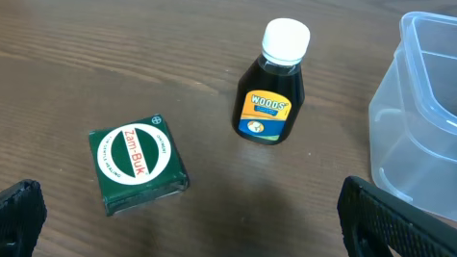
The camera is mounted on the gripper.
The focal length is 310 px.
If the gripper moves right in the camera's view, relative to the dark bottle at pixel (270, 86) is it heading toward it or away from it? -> toward it
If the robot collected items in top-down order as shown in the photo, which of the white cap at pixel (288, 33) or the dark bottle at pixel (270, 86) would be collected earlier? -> the white cap
